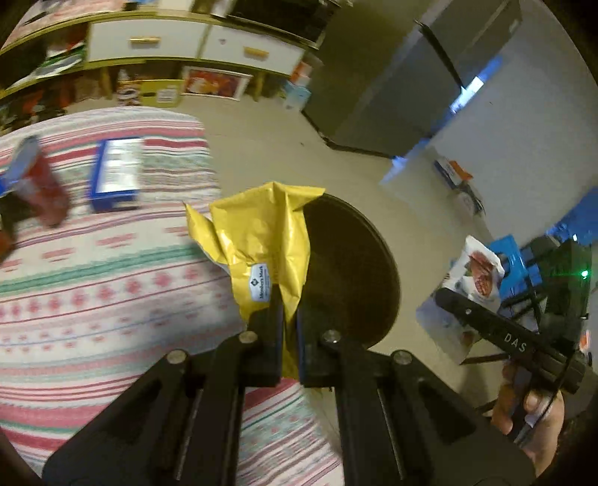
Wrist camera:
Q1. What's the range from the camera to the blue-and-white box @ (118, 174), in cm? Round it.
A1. Close to 17 cm.

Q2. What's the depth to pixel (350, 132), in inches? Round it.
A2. Somewhere near 42 in.

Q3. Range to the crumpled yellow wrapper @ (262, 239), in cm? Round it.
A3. It's roughly 12 cm from the lens.

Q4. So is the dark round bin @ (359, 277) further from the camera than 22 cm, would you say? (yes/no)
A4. Yes

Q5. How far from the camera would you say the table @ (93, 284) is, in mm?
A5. The table @ (93, 284) sits about 138 mm away.

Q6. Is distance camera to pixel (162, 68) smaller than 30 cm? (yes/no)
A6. No

